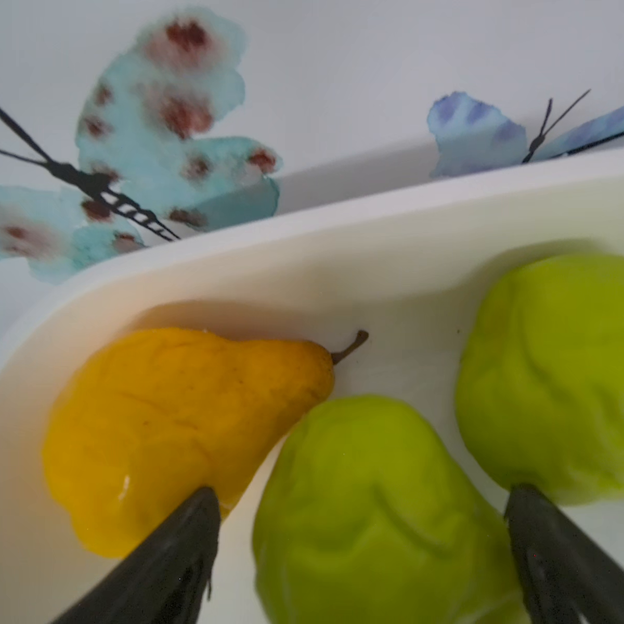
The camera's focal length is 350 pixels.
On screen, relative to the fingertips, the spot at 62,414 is higher.
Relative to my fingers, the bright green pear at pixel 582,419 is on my right.
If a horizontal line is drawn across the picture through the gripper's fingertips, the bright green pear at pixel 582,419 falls above it.
